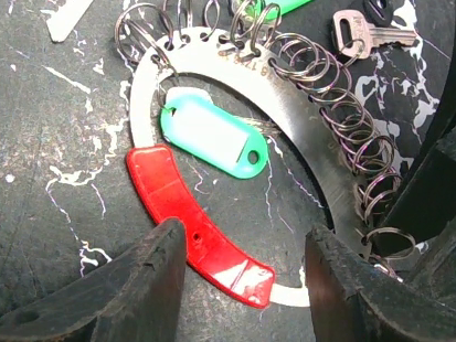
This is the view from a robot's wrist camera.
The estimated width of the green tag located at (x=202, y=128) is 22mm.
